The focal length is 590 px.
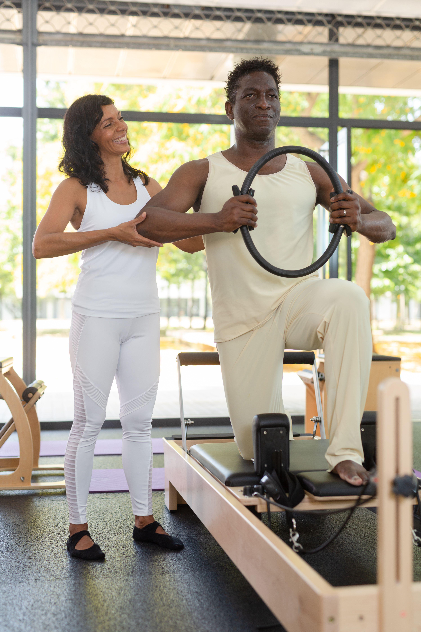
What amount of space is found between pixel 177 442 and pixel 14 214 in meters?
2.56

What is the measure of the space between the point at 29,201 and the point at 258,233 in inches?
108

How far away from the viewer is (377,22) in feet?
14.9

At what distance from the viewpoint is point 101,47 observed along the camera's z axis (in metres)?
4.33

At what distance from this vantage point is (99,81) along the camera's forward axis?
4.56 metres

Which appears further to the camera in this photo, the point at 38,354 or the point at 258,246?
the point at 38,354

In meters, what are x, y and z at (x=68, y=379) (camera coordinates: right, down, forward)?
(-1.04, 0.47, 4.33)

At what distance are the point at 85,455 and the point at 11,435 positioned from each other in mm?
2434

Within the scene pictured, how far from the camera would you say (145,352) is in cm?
205

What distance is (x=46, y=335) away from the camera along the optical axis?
437cm

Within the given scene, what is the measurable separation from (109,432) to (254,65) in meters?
2.93

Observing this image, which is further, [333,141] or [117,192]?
[333,141]

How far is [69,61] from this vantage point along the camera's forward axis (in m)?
4.46

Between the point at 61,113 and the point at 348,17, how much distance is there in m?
2.29

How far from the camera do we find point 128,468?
6.84 feet

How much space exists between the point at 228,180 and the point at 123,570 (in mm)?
1335

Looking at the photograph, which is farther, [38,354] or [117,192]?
[38,354]

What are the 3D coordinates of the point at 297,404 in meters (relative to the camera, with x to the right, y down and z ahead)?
(0.71, 0.73, 4.85)

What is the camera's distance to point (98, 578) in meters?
1.81

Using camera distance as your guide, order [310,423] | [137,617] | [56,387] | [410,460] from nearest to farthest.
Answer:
[410,460], [137,617], [310,423], [56,387]

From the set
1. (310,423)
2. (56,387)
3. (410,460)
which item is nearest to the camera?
(410,460)

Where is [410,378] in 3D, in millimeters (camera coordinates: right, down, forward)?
(2598, 816, 7668)

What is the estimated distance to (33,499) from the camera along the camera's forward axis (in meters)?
2.67
